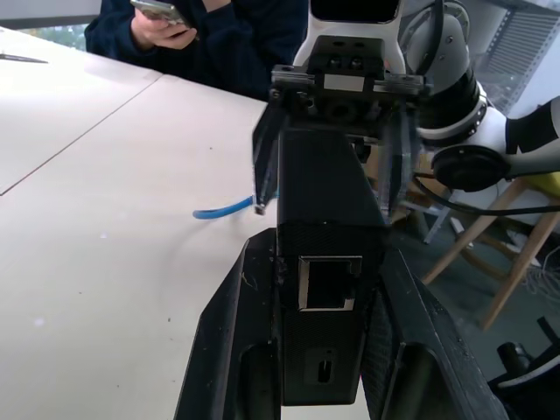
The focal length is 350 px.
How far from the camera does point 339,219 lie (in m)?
0.067

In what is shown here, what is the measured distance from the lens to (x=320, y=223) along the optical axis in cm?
6.6

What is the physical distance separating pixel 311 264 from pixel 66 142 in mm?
405

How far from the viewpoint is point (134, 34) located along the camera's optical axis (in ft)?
2.175

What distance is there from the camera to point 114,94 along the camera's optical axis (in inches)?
20.64

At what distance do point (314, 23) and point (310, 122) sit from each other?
1.80 inches

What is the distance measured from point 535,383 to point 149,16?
775 mm

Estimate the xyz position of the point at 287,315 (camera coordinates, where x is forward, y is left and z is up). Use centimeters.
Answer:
(7.3, -0.2, -2.2)

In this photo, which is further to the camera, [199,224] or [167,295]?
[199,224]

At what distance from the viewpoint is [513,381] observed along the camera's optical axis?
392mm

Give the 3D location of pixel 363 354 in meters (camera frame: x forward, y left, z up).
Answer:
(0.077, -0.019, -0.032)

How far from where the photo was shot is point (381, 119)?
161mm

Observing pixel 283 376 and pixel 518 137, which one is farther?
pixel 518 137

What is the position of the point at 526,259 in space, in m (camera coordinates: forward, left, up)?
(1.211, -0.878, -0.167)

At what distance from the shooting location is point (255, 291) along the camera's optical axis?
6.8 centimetres

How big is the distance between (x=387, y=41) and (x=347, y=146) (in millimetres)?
87

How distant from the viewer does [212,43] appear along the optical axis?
0.708 meters

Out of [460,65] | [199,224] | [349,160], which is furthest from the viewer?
[199,224]

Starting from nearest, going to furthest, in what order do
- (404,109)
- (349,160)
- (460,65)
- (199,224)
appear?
(349,160) → (404,109) → (460,65) → (199,224)

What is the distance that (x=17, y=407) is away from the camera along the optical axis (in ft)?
0.575

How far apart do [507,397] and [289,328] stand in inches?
17.96

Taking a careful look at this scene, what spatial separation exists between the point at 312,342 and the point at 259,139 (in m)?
0.106

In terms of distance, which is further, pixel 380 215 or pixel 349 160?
pixel 349 160
